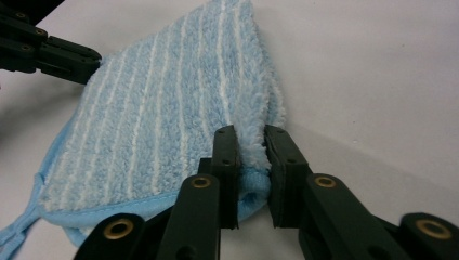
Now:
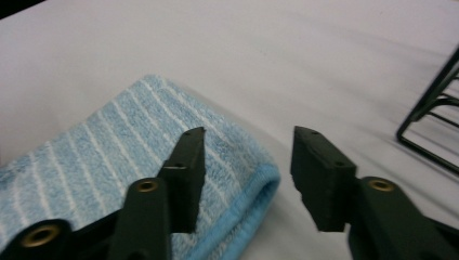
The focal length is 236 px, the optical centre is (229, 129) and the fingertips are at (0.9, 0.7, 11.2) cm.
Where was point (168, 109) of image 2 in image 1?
[220, 39]
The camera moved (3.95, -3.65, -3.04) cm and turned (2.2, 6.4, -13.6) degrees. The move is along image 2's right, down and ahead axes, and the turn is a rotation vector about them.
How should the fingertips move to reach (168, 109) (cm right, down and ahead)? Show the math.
Match in image 1: (220, 39)
Lens distortion: small
Without the rotation = (220, 39) rotated by (-2.2, -6.4, 13.6) degrees = (214, 46)
Shift in y = 46 - 109 = -63 px
Pixels from centre = 46 - 129 = -83 px
Depth = (focal length · move down - pixels from centre · move ahead) / shift = (236 · (-3.65) - (-83) · (-3.04)) / (-63) = (-861.4 - 252.32) / (-63) = -1113.72 / (-63) = 17.7 cm
Right of the camera = (x - centre x) · depth / focal length = (168 - 229) · 17.7 / 236 = -4.6 cm
Down from the camera = (y - centre y) · depth / focal length = (109 - 129) · 17.7 / 236 = -1.5 cm
Offset = (right, down, depth) - fingertips = (-4.6, -1.5, 17.7) - (0.9, 0.7, 11.2) = (-5.5, -2.2, 6.5) cm
Between the fingers? no
